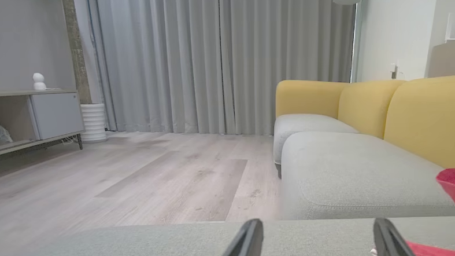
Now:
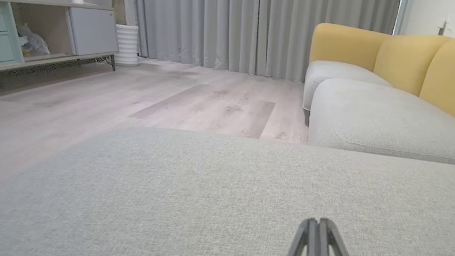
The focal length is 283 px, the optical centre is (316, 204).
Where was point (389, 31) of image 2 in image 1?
[346, 79]
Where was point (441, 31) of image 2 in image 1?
[394, 75]
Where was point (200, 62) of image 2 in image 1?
[170, 129]
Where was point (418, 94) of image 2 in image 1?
[382, 136]
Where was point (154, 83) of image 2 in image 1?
[122, 157]
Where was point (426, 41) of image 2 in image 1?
[381, 86]
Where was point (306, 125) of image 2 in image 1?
[279, 179]
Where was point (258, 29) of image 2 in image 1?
[223, 92]
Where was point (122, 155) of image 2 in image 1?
out of view
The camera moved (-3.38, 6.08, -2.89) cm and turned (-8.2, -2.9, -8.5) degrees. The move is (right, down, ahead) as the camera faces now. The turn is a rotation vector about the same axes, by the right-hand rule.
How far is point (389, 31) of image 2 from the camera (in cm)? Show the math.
In image 1: (346, 79)
Lens distortion: small
With the camera's turn undone = (346, 79) rotated by (8.2, 2.9, 8.5) degrees = (386, 33)
Disparity in x = 386 - 389 = -3 px, too small to triangulate
Estimated depth: about 326.8 cm
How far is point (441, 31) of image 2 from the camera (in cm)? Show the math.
In image 1: (394, 75)
Lens distortion: small
With the camera's turn undone = (394, 75) rotated by (8.2, 2.9, 8.5) degrees = (440, 35)
Disparity in y = 35 - 31 = 4 px, too small to triangulate
Estimated depth: about 207.6 cm
